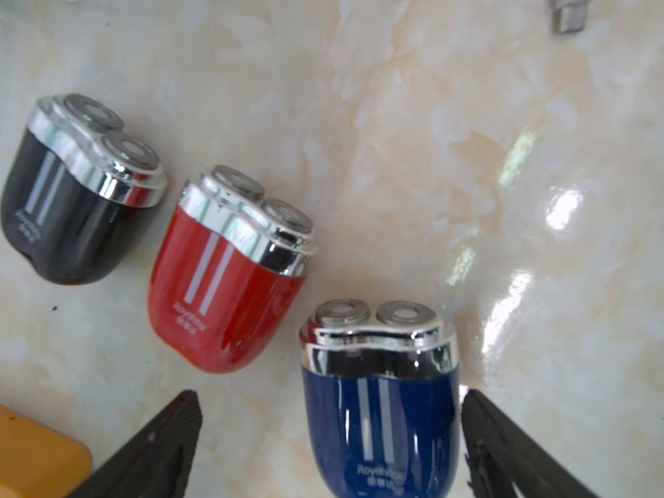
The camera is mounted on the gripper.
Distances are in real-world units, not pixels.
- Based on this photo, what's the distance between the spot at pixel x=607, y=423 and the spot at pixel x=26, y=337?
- 292 mm
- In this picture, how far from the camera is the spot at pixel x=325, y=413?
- 102 mm
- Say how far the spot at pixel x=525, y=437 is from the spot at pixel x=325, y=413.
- 58 mm
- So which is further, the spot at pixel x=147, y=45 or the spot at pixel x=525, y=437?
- the spot at pixel x=147, y=45
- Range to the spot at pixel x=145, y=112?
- 138 mm
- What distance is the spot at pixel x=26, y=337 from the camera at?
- 174 mm
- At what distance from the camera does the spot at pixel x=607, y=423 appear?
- 114 mm
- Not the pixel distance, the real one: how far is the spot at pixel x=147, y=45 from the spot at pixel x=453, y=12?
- 133 mm
